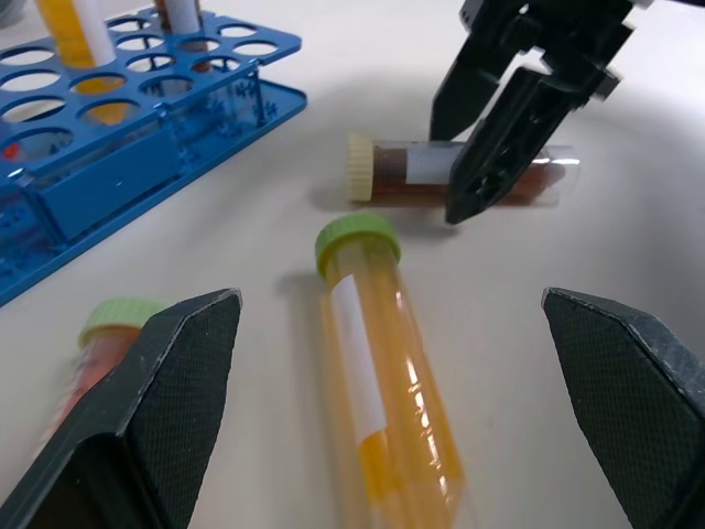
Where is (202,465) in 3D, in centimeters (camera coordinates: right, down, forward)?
(-2.6, 3.5, 7.5)

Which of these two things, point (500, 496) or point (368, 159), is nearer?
point (500, 496)

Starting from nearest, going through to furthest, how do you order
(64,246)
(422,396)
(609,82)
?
(422,396)
(609,82)
(64,246)

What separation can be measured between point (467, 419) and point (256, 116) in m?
0.227

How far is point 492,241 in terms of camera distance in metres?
0.206

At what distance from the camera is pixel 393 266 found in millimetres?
161

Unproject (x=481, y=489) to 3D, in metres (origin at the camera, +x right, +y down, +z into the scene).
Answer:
(0.038, 0.067, 0.129)

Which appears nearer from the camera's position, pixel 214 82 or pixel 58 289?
pixel 58 289

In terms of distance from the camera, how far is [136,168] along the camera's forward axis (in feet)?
0.699

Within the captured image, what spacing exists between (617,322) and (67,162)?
8.04 inches

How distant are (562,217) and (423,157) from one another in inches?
3.04

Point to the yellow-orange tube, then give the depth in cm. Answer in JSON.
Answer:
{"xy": [387, 385], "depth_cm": 12.7}

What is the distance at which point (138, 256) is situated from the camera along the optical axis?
20.3 centimetres

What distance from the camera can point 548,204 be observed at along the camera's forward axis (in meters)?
0.225

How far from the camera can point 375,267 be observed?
15.7 centimetres

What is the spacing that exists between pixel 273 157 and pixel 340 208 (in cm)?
6.6

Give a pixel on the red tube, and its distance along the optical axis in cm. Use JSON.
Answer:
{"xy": [104, 341], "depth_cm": 13.5}

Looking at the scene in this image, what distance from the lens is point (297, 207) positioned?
0.227 meters

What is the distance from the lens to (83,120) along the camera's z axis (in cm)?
20.3
